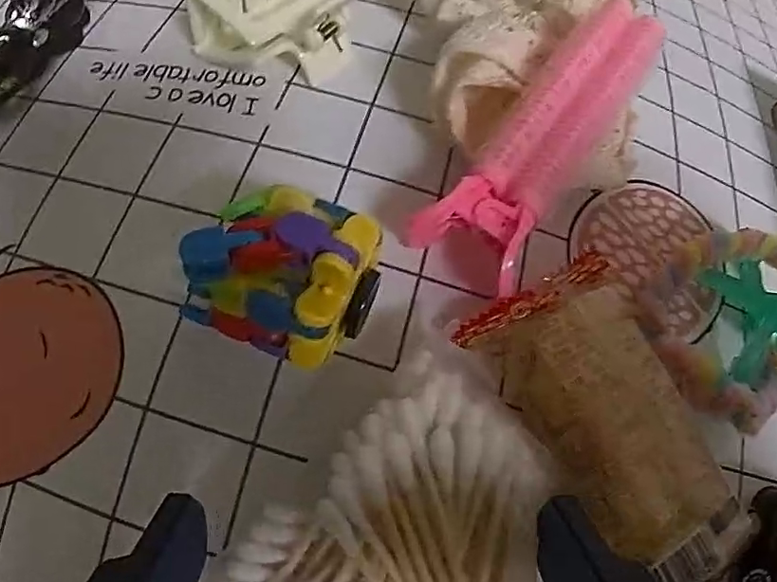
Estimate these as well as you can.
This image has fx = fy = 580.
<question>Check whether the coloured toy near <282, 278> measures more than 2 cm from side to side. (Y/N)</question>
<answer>Y</answer>
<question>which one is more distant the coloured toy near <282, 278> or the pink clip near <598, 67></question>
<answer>the pink clip</answer>
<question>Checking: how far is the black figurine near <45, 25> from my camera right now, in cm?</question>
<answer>15.5 cm</answer>
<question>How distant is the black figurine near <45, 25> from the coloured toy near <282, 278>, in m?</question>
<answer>0.138 m</answer>
